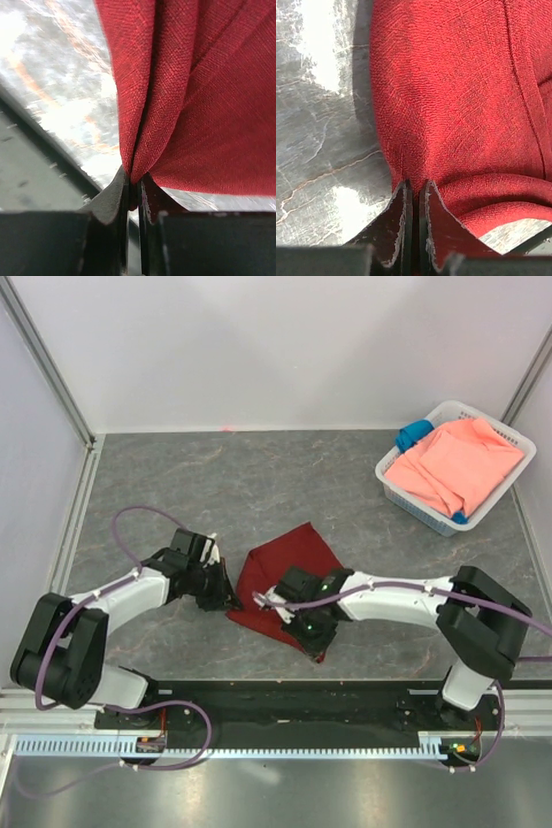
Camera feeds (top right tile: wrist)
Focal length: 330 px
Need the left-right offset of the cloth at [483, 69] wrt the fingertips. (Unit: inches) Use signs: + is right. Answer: 1.3
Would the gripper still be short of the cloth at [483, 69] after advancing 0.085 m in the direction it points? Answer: no
